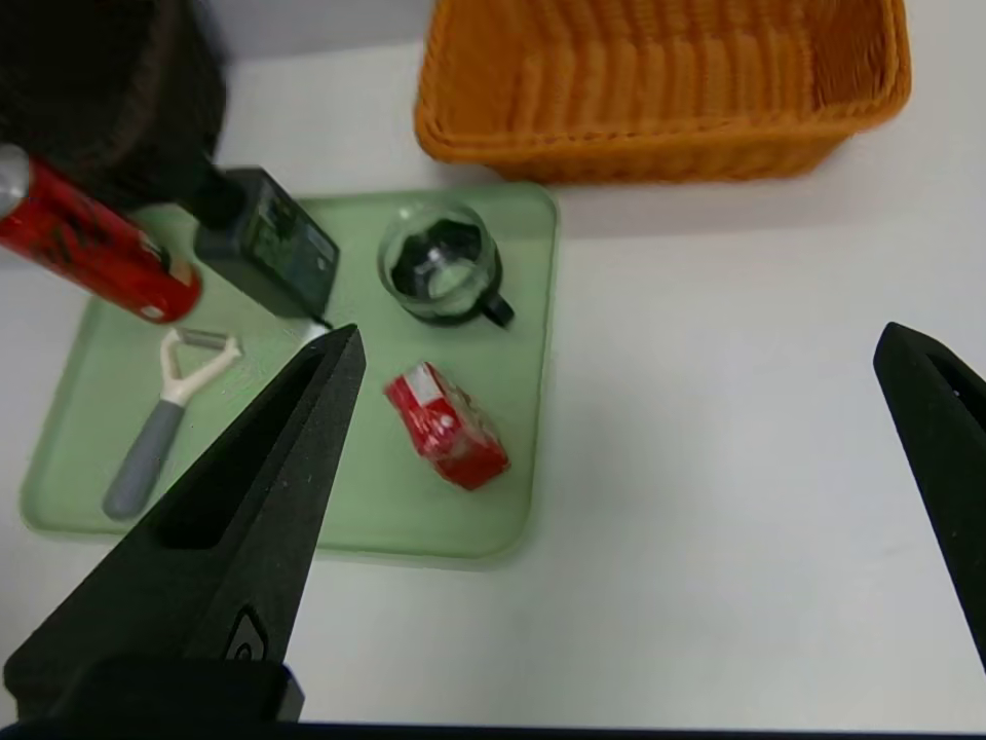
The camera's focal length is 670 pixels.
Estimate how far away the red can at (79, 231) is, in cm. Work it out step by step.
True span ≈ 5.0 cm
Edges: (53, 270), (99, 203)
Span in pixels = √((99 - 53)² + (270 - 203)²) = 81 px
Distance = focal length × true span / span in pixels = 670 × 5.0 / 81 = 41.4 cm
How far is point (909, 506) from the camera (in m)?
0.363
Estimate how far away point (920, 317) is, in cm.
40.5
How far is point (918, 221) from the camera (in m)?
0.432
